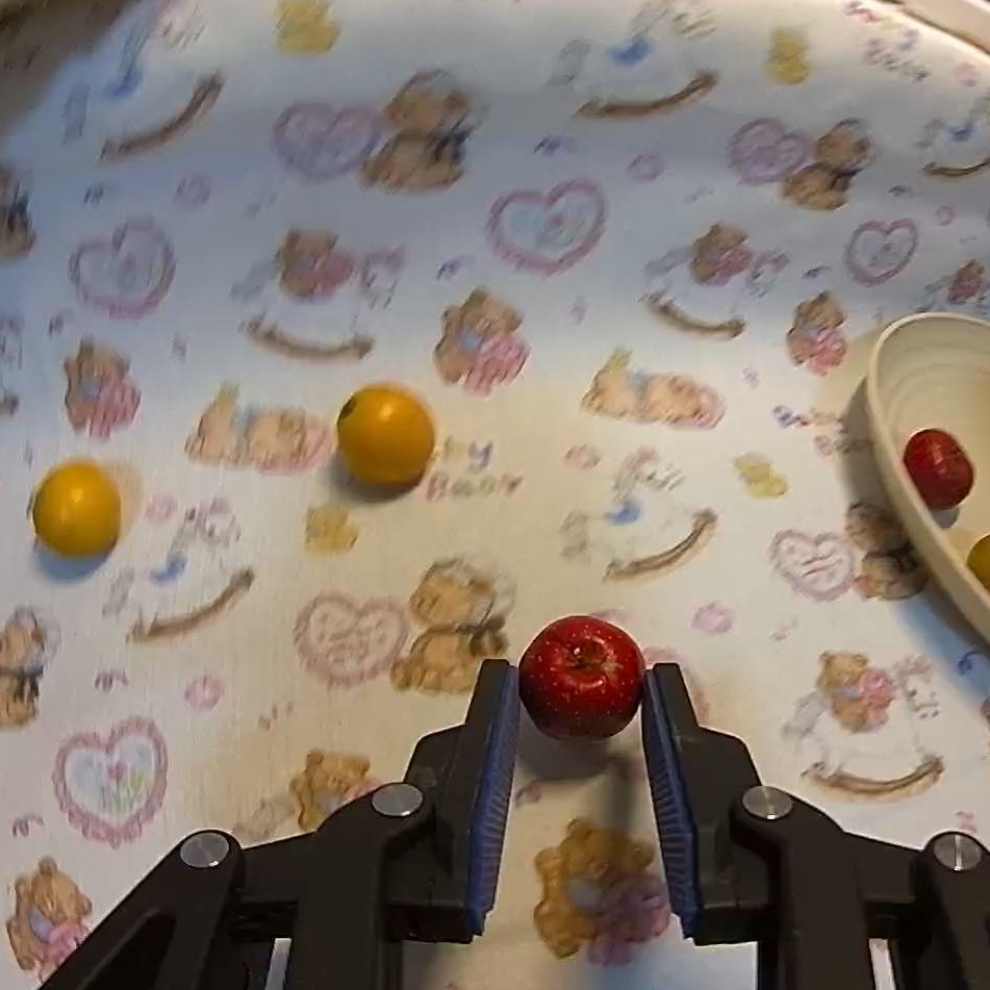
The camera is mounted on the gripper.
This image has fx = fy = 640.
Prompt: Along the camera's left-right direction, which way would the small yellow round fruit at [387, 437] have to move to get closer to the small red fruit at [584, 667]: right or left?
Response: right

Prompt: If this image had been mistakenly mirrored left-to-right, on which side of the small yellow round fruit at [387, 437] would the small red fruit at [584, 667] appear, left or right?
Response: left

